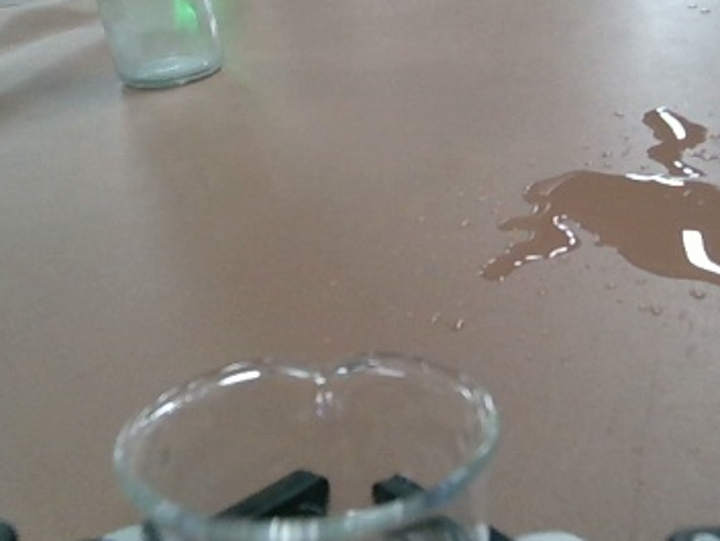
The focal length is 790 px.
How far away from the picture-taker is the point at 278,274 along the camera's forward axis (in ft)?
0.94

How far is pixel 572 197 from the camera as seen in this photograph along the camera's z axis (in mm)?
307

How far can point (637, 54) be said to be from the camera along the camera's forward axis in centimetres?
45.5

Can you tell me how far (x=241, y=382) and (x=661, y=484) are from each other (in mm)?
100

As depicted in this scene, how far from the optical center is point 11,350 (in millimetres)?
267

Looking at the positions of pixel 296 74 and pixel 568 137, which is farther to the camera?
pixel 296 74

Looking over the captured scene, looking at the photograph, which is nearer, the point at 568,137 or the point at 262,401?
the point at 262,401

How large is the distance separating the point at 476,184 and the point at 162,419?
0.628 feet

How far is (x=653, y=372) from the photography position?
0.21 m

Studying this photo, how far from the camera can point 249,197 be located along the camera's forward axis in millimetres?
347

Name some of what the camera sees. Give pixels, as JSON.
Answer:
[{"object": "tiny clear round glass", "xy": [309, 515]}]

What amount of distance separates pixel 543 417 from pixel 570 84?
0.877 ft

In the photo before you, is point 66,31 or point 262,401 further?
point 66,31

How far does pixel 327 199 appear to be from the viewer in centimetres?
33.5

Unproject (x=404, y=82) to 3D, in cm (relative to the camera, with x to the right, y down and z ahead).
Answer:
(2.7, -11.1, 45.7)

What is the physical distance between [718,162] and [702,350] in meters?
0.13

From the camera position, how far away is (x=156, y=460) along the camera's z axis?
16.0cm

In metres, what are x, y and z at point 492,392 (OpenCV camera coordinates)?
(0.036, 0.033, 0.217)
